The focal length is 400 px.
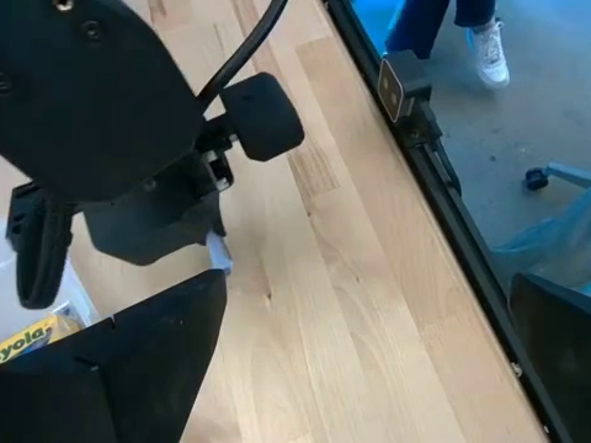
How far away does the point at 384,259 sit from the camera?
0.316 m

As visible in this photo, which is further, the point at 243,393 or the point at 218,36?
the point at 218,36

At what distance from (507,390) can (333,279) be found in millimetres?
147

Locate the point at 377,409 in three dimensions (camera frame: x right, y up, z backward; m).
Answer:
(0.057, -0.130, -0.270)

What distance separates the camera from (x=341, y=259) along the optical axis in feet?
1.057

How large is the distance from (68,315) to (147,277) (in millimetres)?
66

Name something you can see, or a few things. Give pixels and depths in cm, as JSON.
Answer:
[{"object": "green-and-yellow crayon box", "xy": [9, 342], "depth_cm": 29.8}]

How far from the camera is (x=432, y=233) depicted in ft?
1.049

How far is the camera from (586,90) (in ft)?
4.514

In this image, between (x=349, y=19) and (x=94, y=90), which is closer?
(x=94, y=90)

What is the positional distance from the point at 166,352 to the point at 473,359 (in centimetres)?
25.7

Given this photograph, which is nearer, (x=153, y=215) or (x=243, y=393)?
(x=153, y=215)

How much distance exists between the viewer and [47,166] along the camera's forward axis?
0.440 ft

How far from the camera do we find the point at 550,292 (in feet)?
0.282

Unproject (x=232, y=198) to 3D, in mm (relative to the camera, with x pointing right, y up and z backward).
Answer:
(-56, 20, -364)

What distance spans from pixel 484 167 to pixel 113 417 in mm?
1427

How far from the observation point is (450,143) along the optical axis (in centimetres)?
136.7

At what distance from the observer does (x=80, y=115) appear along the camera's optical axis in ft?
0.435
